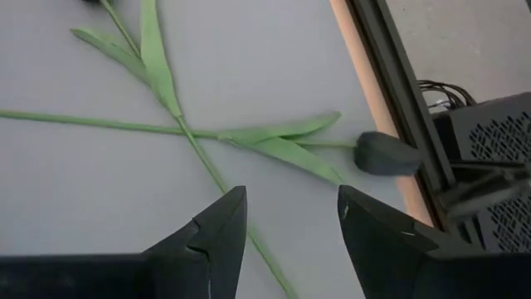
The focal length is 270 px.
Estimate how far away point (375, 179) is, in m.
0.217
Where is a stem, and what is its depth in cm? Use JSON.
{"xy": [119, 25], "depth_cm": 21.5}
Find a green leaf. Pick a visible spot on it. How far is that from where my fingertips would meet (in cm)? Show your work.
Where the fingertips would meet: at (293, 196), depth ≈ 10.9 cm
Green leaf: at (104, 42), depth ≈ 21.5 cm
Ahead = object depth - fingertip depth = 21.5 - 10.9 = 10.6 cm
Right of the fingertips ≈ -14.3 cm
Down from the fingertips ≈ -10.6 cm
Straight-line distance = √(ahead² + right² + down²) = √(10.6² + (-14.3)² + (-10.6)²) = 20.7 cm
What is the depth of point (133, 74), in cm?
21.6
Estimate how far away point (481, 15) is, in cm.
107.7
